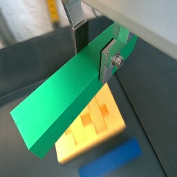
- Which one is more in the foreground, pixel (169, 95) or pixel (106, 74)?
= pixel (106, 74)
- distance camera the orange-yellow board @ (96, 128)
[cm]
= 36.3
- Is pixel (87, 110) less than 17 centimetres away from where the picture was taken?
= No
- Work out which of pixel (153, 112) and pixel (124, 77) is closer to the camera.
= pixel (153, 112)
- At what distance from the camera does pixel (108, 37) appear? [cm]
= 18.2
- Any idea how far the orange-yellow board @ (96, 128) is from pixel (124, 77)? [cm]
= 21.6
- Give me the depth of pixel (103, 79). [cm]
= 14.3
